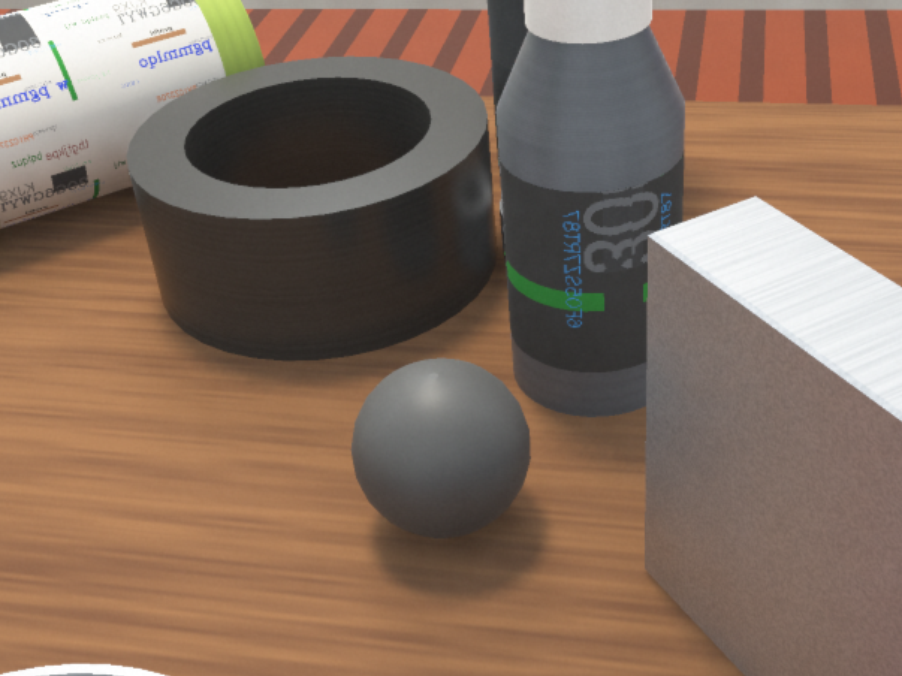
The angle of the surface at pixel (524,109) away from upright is 24°.
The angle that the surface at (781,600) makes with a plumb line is 0°.
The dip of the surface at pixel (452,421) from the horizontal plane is 36°.
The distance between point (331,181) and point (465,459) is 18.7 cm.
